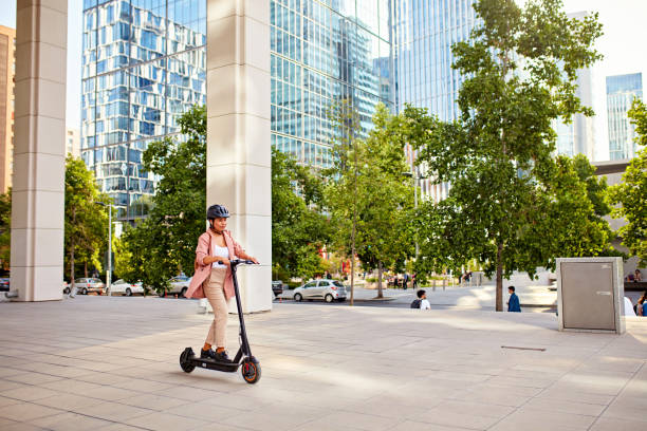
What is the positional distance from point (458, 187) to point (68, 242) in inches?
1403

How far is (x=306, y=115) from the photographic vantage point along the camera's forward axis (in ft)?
214

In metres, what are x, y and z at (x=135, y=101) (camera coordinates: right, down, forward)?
(-21.71, -13.15, 65.38)

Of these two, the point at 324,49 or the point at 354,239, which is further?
the point at 324,49

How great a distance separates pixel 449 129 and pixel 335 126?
25.0 ft

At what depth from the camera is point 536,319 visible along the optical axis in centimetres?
1242

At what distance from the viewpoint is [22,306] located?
17.6 metres

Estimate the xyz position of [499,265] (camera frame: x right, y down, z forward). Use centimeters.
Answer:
(588, 168, 1888)

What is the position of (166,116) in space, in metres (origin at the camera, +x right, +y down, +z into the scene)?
(-17.60, -11.08, 63.34)

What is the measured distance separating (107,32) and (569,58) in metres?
61.3

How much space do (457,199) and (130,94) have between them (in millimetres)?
55837

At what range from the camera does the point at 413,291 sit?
46281 mm

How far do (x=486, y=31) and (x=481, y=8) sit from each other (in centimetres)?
76

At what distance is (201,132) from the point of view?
1085 inches

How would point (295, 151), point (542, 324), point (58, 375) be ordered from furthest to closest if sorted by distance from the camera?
point (295, 151) → point (542, 324) → point (58, 375)

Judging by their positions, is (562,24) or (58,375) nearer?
(58,375)

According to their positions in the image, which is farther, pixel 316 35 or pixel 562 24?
pixel 316 35

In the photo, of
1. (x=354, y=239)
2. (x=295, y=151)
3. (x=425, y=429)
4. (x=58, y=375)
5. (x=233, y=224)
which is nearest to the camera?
(x=425, y=429)

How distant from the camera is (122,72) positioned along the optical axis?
66000 mm

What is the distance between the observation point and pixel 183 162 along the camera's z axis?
2658 centimetres

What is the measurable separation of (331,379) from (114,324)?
7.53 meters

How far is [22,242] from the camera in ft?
64.3

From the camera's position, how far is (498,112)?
18266mm
